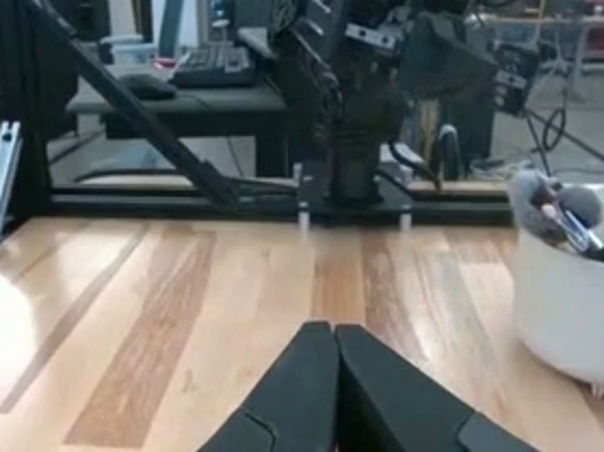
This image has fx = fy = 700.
> Report the depth value at the point at (349, 420). (in inches) Leave out the unit.
3.4
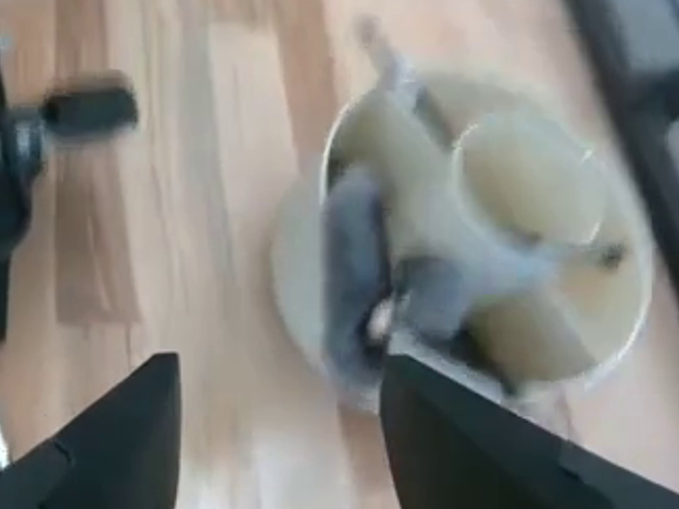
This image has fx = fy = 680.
> Report the depth value at the point at (480, 226). (in inches) Leave out the unit.
9.9
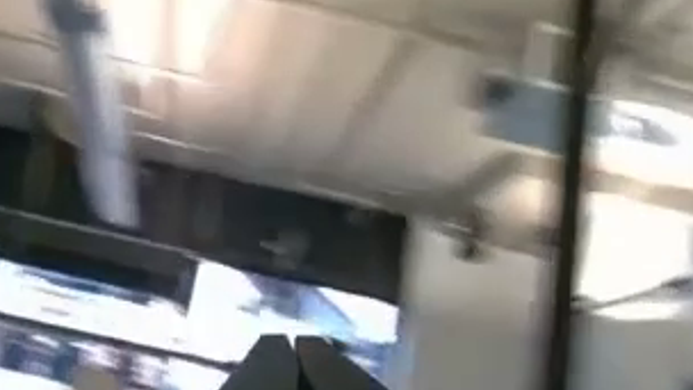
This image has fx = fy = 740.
> Report the depth value at the point at (188, 67). (in inches) Leave out the unit.
137.5
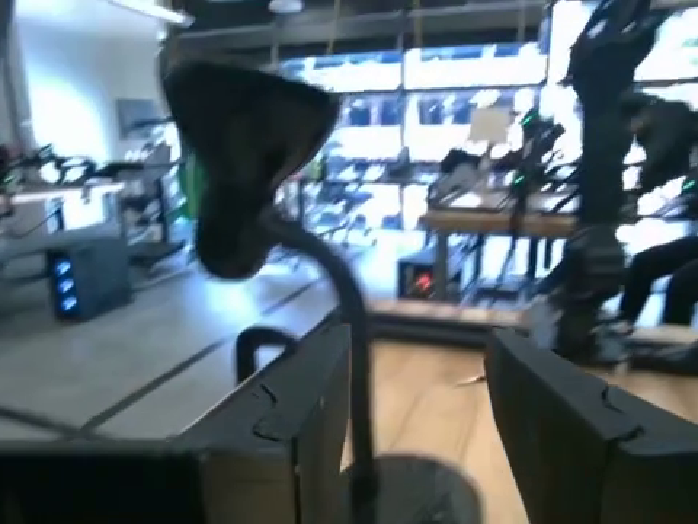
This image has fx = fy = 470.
> Report the depth value at the point at (540, 363). (in inches) Leave out the unit.
3.2
